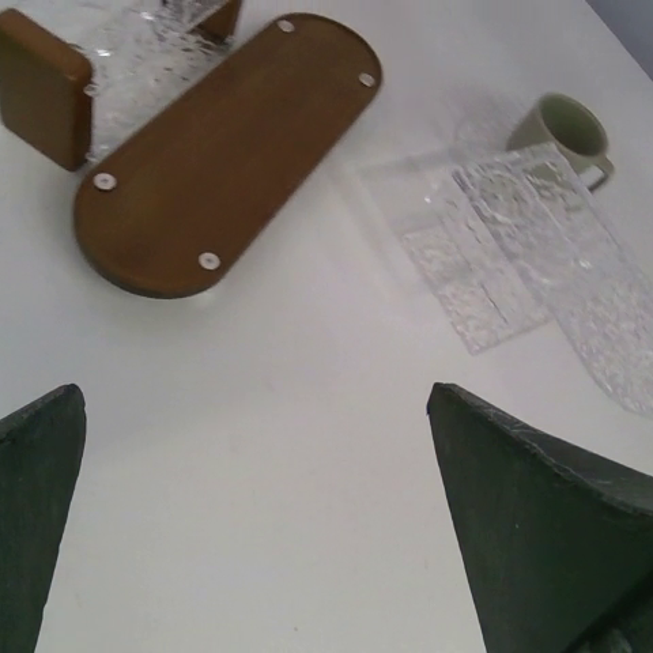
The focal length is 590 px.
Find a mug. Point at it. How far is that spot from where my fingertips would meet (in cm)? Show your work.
Where the fingertips would meet: pixel (258, 398), depth ≈ 14.9 cm
Mug: pixel (559, 123), depth ≈ 47.7 cm
Ahead = object depth − fingertip depth = 47.7 − 14.9 = 32.8 cm
Right of the fingertips ≈ 24.5 cm
Down from the fingertips ≈ -18.7 cm
Distance = √(ahead² + right² + down²) = √(32.8² + 24.5² + (-18.7)²) = 45.0 cm
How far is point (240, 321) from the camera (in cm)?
36.0
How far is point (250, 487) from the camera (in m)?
0.316
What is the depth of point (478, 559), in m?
0.117
